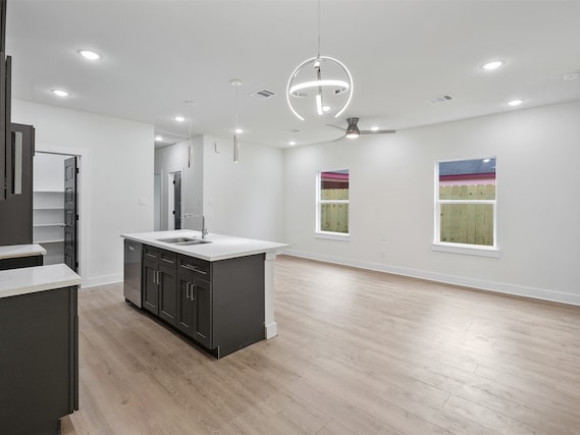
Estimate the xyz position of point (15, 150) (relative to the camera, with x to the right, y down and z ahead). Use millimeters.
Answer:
(-1509, -370, 1683)

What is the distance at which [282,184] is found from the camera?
26.8 feet

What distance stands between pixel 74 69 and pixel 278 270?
14.5ft

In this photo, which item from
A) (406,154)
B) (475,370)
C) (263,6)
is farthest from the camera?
(406,154)

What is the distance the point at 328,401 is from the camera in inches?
84.8

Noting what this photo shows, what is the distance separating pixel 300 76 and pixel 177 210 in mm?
5192

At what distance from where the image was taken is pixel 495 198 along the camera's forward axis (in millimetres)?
5014

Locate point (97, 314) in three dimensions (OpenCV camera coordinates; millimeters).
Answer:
(-2281, 1145, 3659)

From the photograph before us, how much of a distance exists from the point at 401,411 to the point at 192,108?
4.36 m

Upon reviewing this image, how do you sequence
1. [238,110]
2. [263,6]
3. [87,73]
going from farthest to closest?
[238,110], [87,73], [263,6]

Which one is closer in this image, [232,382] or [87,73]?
[232,382]

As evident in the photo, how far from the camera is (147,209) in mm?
5467

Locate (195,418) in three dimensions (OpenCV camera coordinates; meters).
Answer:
(-0.59, 1.25, 1.95)

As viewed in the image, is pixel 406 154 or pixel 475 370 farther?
pixel 406 154

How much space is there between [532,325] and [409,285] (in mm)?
1775

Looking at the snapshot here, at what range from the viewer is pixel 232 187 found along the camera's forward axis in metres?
7.00

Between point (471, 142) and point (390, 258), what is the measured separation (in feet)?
7.89

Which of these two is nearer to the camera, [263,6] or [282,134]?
[263,6]

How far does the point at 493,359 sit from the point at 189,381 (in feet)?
8.43

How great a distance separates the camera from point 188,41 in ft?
8.78

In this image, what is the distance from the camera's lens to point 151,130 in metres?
5.48

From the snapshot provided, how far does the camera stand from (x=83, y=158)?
4.67 metres

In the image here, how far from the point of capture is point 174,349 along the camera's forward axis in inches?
112
